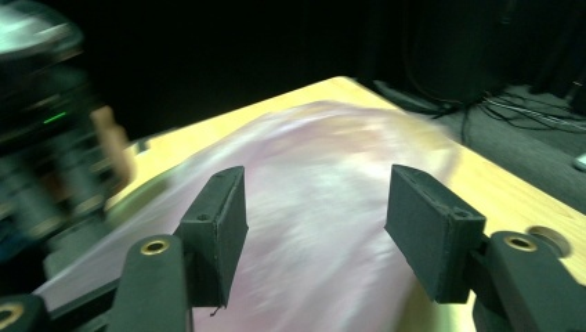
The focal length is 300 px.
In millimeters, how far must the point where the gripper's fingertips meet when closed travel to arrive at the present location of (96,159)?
124

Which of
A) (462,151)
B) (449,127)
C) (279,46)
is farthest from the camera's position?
(449,127)

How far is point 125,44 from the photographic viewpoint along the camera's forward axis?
111.6cm

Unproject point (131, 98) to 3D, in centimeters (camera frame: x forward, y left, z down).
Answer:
(124.0, 66.6, -27.7)

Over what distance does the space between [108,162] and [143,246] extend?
119mm

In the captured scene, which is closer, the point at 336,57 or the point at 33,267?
the point at 33,267

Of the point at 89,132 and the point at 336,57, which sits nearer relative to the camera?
the point at 89,132

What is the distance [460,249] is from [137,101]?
1.401 metres

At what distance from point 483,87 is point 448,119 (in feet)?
0.860

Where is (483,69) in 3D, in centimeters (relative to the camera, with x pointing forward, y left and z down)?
(157.0, -100.3, -50.4)

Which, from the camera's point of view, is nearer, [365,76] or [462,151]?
[462,151]

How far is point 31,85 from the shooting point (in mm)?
155

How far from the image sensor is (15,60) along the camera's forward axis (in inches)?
5.62

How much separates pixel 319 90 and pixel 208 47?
2.558 feet

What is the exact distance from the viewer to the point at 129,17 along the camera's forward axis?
1075 mm

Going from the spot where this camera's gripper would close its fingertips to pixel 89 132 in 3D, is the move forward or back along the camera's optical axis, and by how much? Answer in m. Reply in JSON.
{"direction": "forward", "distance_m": 0.053}

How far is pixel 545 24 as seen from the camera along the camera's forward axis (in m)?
1.634

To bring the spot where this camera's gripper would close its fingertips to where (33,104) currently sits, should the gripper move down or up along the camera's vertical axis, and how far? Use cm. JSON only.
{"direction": "up", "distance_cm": 3.9}

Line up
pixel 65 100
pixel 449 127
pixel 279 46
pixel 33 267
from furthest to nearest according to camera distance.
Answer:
pixel 449 127 → pixel 279 46 → pixel 33 267 → pixel 65 100

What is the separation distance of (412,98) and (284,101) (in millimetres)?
1332

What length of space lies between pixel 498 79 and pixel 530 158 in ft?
1.829

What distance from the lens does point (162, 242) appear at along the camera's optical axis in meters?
0.066

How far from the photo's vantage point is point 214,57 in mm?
1324

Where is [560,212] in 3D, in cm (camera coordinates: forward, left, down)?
(42.8, -38.4, 6.7)

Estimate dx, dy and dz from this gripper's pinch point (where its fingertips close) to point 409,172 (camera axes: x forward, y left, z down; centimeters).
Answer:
(-1.3, -3.0, -0.4)

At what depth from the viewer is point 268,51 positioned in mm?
1448

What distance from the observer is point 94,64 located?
110.1 cm
